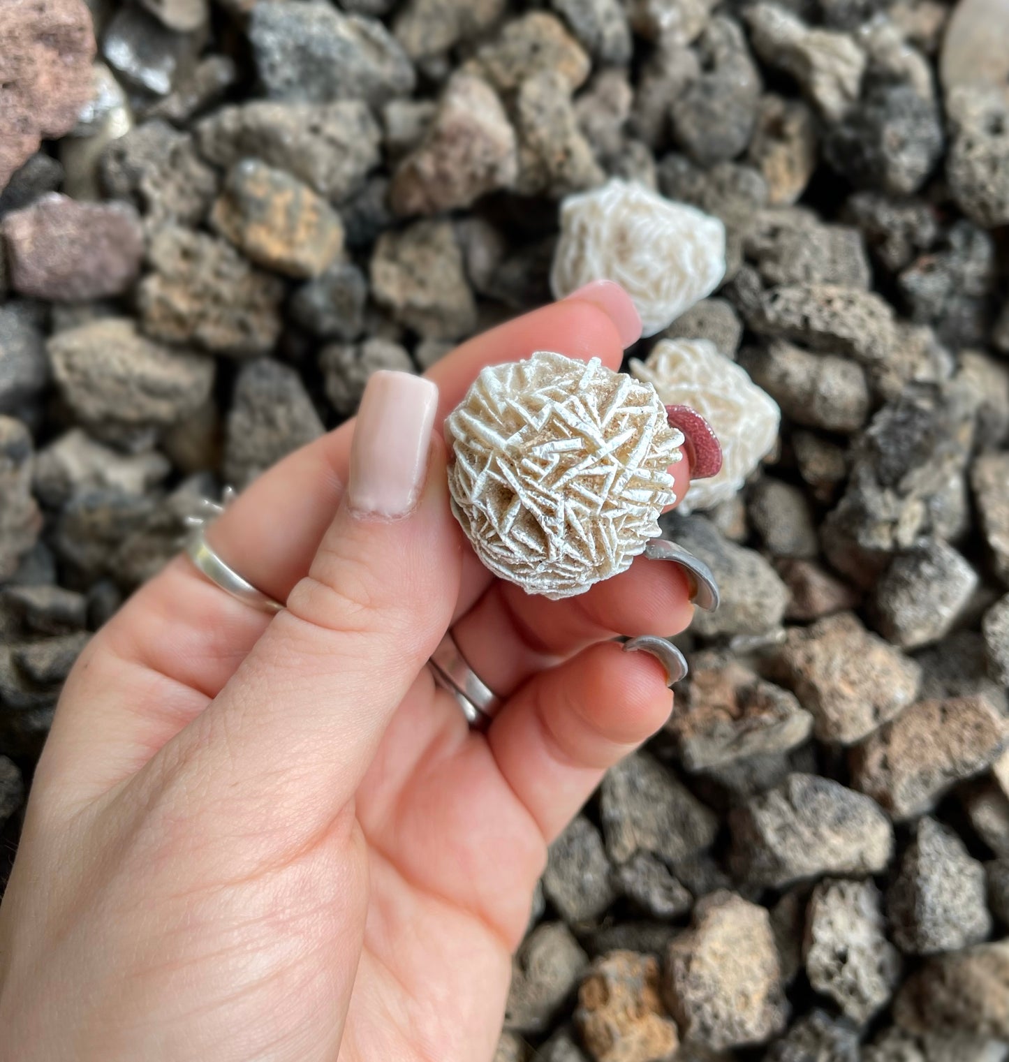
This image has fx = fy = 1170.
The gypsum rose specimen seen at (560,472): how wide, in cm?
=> 2.7 cm.
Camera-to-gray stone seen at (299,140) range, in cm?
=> 19.5 cm.
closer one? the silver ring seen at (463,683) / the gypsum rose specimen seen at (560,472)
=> The gypsum rose specimen.
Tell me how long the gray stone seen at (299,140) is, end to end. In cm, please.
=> 3.1 cm.
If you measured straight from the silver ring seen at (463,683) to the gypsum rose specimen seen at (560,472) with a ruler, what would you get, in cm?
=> 5.1 cm.
